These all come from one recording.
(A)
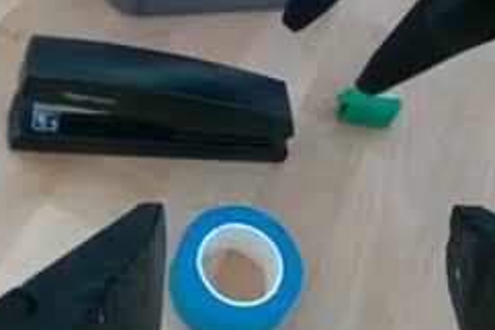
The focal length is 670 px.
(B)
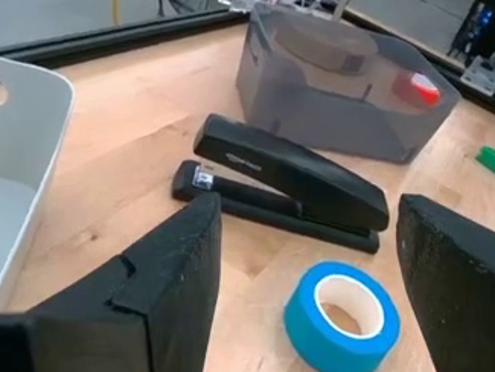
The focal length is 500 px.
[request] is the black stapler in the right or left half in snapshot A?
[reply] left
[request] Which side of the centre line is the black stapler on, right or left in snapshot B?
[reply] right
